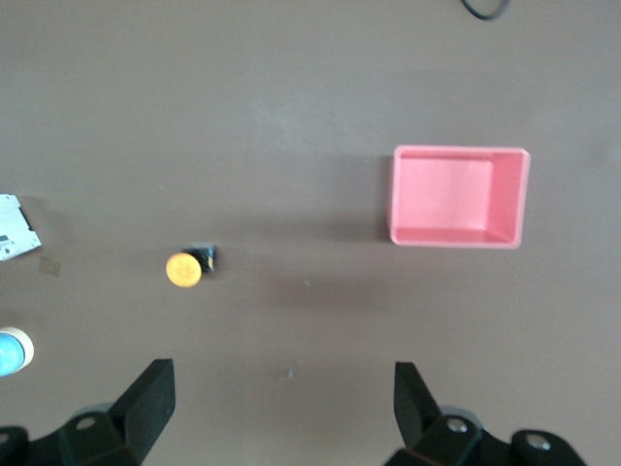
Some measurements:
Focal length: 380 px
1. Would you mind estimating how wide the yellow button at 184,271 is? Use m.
0.040m
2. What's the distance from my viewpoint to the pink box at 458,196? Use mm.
482mm
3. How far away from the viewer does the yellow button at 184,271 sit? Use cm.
42.6cm
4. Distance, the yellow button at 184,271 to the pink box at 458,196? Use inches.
13.8in
